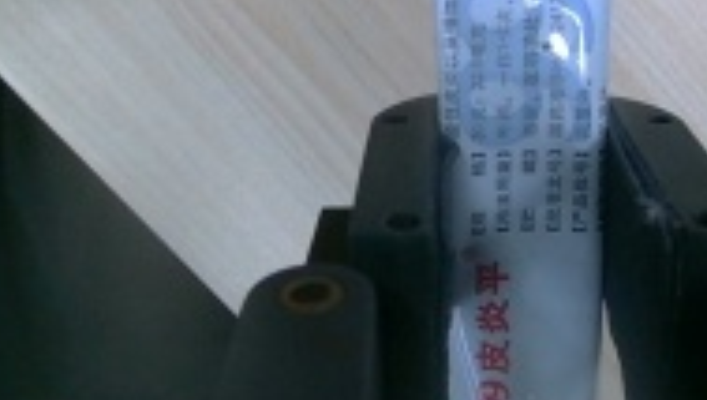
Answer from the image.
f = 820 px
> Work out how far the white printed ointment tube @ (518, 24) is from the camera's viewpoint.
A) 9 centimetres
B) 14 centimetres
A
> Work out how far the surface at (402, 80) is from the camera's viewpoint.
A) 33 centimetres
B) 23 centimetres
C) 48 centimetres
B
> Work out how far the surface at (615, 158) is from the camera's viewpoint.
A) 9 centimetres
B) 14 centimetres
A
